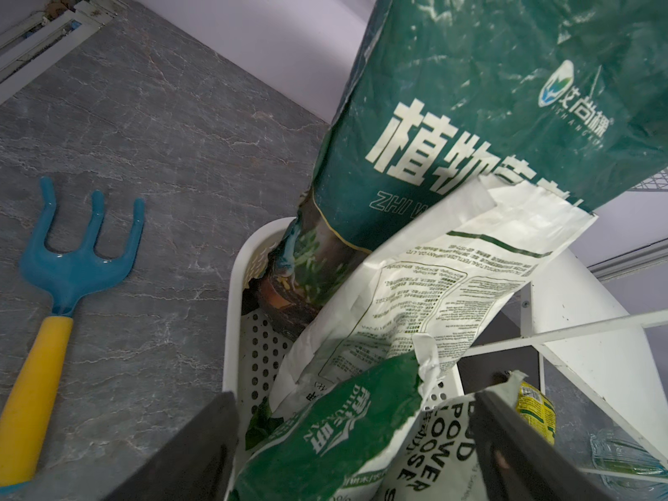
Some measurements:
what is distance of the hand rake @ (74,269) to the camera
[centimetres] I'd say 25.6 cm.
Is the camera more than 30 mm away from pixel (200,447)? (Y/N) Y
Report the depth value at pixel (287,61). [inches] I'd say 17.4 in.
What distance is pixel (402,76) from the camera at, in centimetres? 10.6 cm from the camera.
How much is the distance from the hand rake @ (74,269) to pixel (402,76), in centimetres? Around 29.9 cm.
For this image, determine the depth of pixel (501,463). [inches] Depth: 3.0 in.
